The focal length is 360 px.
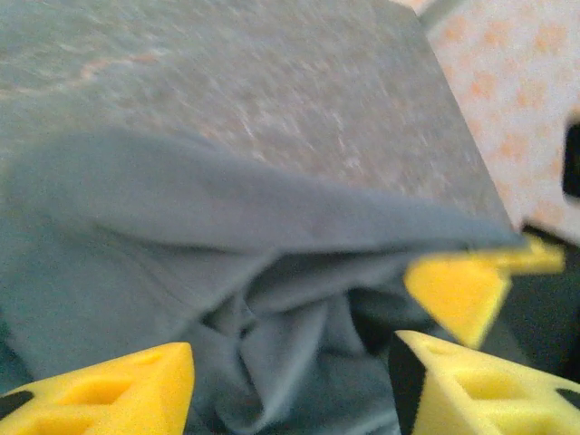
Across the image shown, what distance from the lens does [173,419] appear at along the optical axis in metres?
0.079

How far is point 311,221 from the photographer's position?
0.162 m

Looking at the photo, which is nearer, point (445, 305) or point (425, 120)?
point (445, 305)

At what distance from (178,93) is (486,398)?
36.7 centimetres

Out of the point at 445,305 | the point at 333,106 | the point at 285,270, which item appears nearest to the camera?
the point at 445,305

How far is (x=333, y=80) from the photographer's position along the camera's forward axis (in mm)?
509

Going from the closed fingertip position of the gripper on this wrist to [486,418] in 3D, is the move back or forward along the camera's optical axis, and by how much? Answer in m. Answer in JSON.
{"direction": "back", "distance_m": 0.039}

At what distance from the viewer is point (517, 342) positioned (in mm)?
143

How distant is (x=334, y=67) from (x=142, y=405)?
0.535 metres

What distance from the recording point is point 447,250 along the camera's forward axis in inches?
6.23

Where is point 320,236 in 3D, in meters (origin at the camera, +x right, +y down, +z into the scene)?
(0.016, 0.008, 0.160)

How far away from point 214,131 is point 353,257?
0.832ft

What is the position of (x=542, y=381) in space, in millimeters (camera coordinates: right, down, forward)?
(47, 30, 64)

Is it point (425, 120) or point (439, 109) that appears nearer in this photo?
point (425, 120)

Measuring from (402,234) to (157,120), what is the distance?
273 millimetres

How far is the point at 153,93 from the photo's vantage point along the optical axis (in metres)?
0.348

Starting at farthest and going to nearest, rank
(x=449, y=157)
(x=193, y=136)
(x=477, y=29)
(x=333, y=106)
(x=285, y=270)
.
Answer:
(x=477, y=29) > (x=449, y=157) > (x=333, y=106) > (x=193, y=136) > (x=285, y=270)

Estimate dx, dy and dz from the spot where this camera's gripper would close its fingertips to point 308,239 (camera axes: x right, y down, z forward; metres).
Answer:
(0.009, -0.025, 0.068)

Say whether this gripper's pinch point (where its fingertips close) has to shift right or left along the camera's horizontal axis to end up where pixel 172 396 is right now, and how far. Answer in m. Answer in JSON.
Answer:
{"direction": "left", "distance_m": 0.026}

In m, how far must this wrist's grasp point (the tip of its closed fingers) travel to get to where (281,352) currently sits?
0.095

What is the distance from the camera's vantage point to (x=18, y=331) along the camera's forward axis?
0.189m

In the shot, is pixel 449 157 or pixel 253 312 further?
pixel 449 157

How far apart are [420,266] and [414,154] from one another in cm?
43.3

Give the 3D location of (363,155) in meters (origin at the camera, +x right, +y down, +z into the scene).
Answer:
(0.106, -0.085, 0.484)

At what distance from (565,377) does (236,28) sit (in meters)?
0.461

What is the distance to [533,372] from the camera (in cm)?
6.8

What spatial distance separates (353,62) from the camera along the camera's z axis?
1.822 feet
